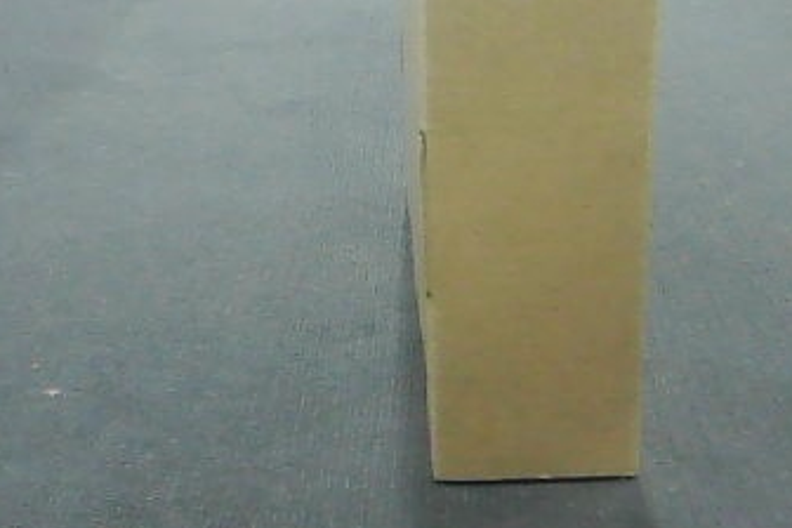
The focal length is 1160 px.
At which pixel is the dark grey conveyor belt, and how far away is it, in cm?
(38, 333), 40.6 cm
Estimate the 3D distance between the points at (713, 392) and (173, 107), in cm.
39.9
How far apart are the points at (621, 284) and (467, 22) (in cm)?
7.4
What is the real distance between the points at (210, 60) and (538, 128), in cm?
51.7
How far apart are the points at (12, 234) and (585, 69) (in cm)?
31.1
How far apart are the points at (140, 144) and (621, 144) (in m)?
0.39
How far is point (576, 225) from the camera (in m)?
0.28
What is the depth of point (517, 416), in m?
0.30
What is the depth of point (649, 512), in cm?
30.1
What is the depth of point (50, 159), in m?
0.58
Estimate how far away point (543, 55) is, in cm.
26.3
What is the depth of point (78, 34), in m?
0.81
